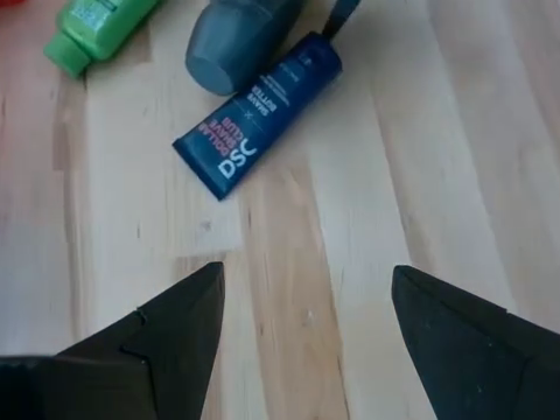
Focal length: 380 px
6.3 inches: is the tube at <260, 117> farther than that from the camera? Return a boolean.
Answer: true
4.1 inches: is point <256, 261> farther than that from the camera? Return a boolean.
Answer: true
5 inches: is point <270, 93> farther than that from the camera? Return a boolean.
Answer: true
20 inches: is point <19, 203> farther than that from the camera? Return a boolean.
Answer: false
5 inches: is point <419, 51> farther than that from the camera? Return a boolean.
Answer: true
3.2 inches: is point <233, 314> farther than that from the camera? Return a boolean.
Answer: true
